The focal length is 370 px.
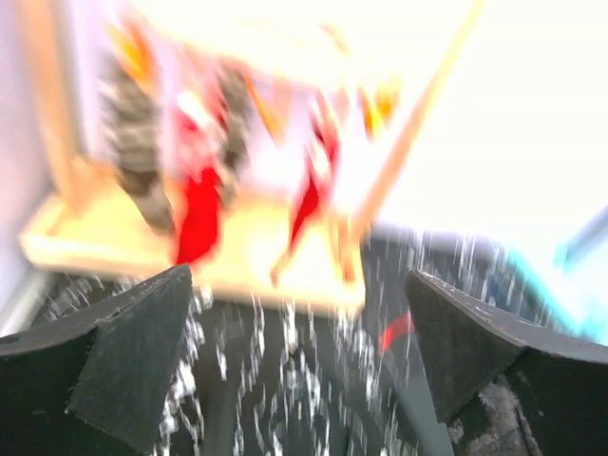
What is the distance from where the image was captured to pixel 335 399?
0.581 m

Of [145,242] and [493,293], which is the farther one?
[493,293]

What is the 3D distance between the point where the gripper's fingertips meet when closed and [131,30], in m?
0.389

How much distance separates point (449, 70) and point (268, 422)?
55.8 cm

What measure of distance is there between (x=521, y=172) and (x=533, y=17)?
1.043 feet

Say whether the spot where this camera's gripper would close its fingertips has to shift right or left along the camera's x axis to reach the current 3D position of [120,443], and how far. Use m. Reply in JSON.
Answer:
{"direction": "left", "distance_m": 0.044}

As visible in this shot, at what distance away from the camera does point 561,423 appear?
0.064 m

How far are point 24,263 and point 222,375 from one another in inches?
14.88

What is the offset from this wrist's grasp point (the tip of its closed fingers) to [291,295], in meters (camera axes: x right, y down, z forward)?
(-0.023, 0.096, 0.513)

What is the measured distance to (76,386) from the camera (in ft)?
0.238

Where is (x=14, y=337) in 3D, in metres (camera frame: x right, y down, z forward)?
(-0.061, 0.022, 0.076)

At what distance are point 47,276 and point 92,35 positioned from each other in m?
0.395

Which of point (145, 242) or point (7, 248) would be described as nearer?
point (7, 248)

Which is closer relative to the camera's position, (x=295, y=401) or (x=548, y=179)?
(x=295, y=401)

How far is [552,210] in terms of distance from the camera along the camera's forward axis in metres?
0.877

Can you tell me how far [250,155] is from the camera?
745 millimetres

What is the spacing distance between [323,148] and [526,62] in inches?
19.05

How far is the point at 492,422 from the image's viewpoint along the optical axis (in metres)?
0.085

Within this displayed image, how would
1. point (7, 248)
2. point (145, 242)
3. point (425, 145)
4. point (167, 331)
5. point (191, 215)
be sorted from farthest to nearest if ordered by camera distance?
point (425, 145) → point (145, 242) → point (7, 248) → point (191, 215) → point (167, 331)

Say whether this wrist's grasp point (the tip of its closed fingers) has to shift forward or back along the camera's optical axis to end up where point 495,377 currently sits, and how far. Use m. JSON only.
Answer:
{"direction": "back", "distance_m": 0.065}

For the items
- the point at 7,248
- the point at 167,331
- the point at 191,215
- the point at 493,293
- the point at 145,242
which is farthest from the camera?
the point at 493,293

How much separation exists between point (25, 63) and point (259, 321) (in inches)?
20.49

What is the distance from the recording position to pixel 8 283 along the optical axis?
56.8cm

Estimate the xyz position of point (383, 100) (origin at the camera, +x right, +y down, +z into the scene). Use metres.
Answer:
(0.103, -0.173, 0.486)

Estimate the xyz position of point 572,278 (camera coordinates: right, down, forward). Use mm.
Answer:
(704, 125, 966)

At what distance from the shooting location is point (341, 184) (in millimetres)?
806

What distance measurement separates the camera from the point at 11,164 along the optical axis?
1.732ft
